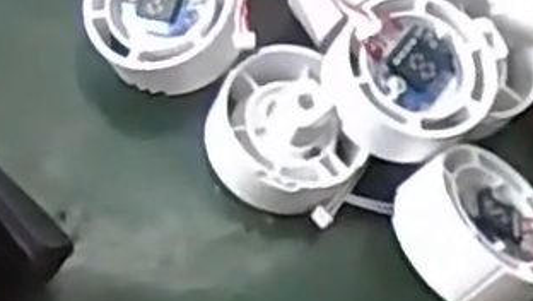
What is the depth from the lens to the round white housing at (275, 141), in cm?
37.7
